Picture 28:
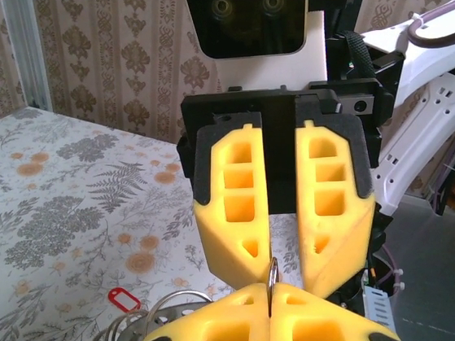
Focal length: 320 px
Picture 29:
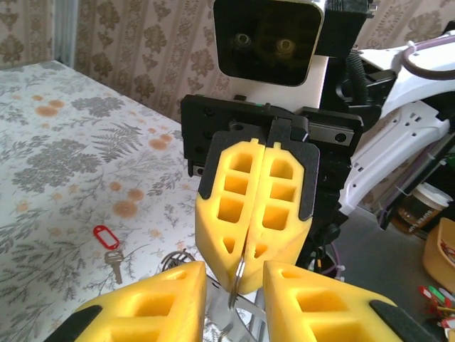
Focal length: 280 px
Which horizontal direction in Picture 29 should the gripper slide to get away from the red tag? right
